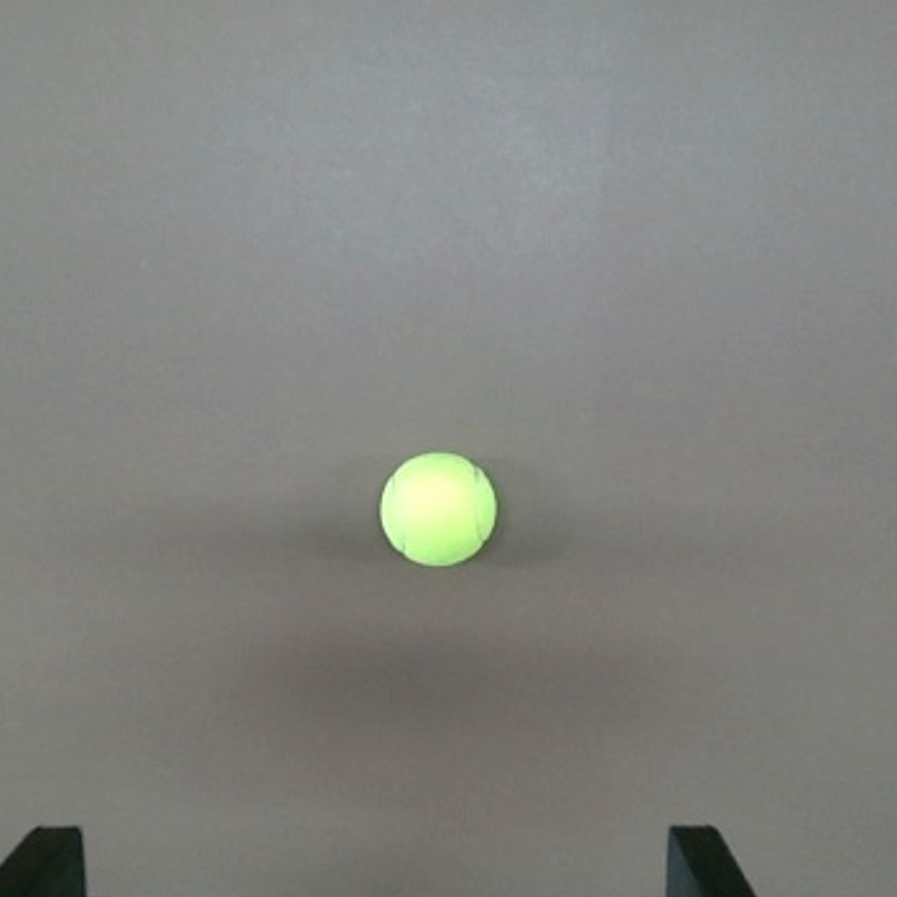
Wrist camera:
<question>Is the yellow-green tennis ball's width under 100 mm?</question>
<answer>yes</answer>
